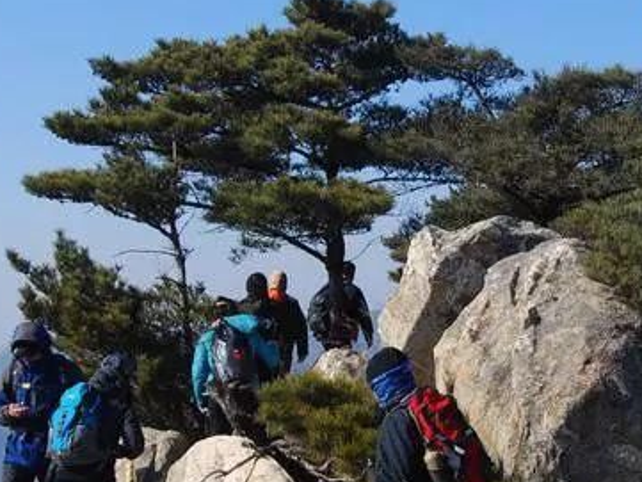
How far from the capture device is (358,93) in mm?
22878

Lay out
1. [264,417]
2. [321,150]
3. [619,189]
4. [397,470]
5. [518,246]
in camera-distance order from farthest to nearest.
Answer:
[321,150], [619,189], [518,246], [264,417], [397,470]

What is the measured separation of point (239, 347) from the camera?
10519 mm

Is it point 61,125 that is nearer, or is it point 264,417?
point 264,417

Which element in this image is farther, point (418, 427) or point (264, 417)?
point (264, 417)

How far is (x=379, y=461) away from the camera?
674 centimetres

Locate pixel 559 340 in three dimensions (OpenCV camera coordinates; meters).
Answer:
(1.82, 0.76, 8.39)

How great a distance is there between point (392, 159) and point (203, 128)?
372 cm

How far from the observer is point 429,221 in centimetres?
2002

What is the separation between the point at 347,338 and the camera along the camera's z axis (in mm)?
13014

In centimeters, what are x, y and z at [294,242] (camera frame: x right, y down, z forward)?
(-48, 4, 2026)

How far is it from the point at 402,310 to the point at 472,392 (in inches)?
86.7

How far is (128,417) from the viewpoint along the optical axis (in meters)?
9.60

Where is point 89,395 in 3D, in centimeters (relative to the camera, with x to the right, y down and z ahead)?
(-192, 129, 922)

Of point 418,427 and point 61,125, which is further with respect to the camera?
point 61,125

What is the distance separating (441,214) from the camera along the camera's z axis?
1929 cm

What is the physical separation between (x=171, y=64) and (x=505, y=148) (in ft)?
26.8

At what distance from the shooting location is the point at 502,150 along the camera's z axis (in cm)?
1833

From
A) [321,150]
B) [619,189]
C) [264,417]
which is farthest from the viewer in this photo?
[321,150]

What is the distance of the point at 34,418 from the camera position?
9.74 meters

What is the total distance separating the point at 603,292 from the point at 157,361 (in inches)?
385

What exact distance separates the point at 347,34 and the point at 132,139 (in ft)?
16.0

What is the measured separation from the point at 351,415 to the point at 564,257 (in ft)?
7.24
